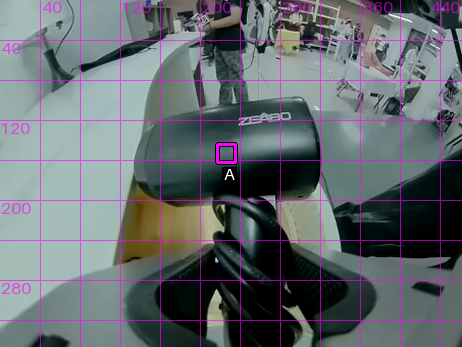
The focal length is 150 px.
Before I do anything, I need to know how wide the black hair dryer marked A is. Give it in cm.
About 6.2 cm.
